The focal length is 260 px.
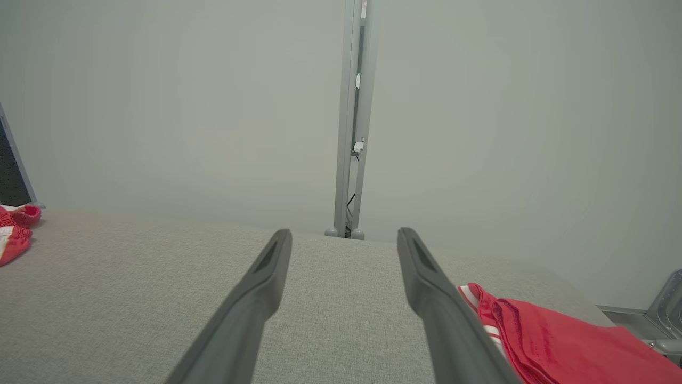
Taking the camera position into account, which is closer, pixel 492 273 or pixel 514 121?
pixel 492 273

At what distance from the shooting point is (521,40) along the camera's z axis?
1.767 ft

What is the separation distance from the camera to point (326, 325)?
0.261 meters

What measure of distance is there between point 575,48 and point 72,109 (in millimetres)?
1242

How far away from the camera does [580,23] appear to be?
0.510m

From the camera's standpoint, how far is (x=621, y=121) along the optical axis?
1.849ft

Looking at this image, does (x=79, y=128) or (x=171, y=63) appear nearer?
(x=171, y=63)

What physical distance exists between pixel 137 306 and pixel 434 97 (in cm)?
65.4

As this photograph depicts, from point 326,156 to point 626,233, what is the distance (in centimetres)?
80.8

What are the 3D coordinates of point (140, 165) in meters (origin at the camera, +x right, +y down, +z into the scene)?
(-0.569, -0.135, 0.738)

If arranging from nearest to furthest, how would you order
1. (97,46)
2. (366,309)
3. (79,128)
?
(366,309) < (97,46) < (79,128)

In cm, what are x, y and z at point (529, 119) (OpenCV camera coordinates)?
(43.3, -21.5, 59.2)

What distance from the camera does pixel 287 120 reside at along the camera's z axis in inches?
25.78

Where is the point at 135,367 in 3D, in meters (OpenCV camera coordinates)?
(-0.167, 0.125, 0.208)

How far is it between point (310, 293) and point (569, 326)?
0.256m

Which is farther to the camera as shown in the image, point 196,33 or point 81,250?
point 196,33

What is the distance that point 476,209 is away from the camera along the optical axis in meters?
0.690

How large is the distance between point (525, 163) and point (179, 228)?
76.0 centimetres

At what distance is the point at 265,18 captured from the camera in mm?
577

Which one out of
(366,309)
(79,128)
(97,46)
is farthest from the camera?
(79,128)

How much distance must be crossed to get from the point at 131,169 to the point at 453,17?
0.907 m

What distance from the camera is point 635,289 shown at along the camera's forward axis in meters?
0.711

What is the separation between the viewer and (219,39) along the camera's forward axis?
60.0 cm
